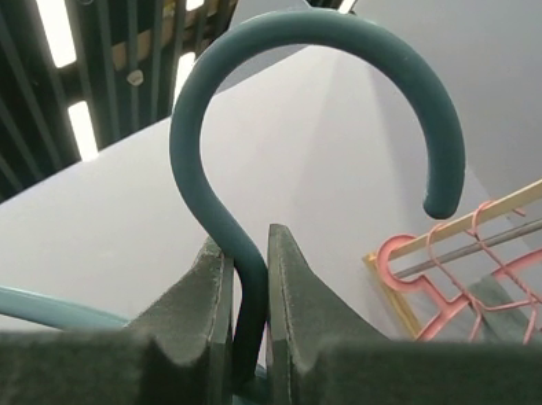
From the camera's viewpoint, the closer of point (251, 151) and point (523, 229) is point (523, 229).
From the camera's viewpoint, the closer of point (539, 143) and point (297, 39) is point (297, 39).
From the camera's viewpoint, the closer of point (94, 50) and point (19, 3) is point (19, 3).
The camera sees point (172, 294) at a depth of 9.6 cm.
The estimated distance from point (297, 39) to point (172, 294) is 5.2 cm.
